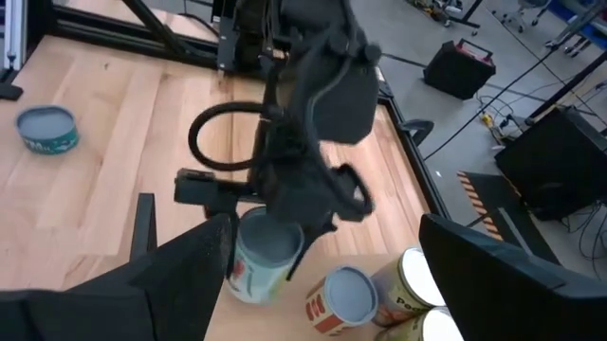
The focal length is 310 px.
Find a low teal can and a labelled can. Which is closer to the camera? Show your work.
Low teal can: at (45, 123), depth ≈ 41.2 cm
Labelled can: at (410, 295), depth ≈ 32.1 cm
Comparison: 32.1 < 41.2
Answer: labelled can
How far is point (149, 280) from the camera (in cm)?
6.1
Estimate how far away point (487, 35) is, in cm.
479.9
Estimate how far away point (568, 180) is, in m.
2.049
